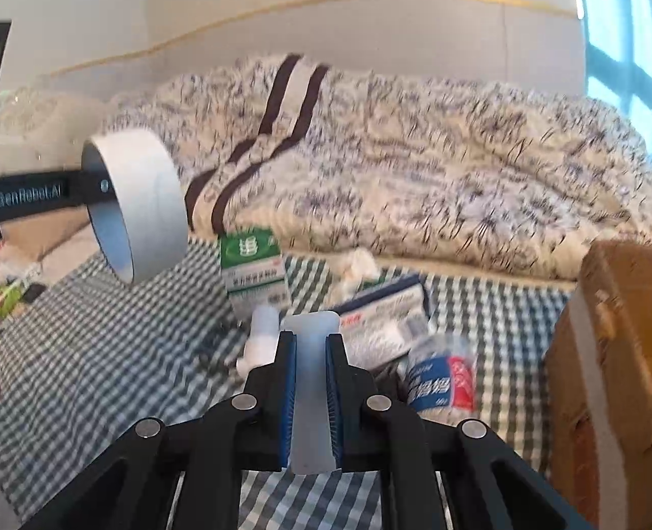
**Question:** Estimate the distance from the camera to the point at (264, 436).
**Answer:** The depth is 67 mm.

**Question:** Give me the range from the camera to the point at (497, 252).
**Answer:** Around 390 mm.

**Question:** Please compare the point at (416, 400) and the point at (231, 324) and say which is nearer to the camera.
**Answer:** I'd say the point at (416, 400).

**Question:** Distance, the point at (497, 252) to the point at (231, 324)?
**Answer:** Somewhere around 370 mm.

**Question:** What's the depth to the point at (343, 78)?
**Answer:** About 813 mm from the camera.

